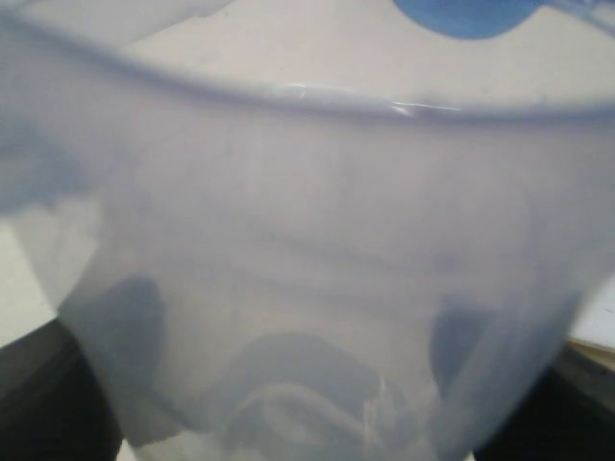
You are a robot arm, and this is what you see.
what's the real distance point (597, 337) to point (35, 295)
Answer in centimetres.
25.4 cm
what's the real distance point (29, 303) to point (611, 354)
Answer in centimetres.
25.8 cm
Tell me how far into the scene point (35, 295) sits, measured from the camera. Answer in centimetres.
22.5 cm
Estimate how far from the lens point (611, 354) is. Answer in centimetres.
20.2 cm
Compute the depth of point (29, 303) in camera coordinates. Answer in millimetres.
221 mm
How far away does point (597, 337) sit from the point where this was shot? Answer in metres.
0.207 m
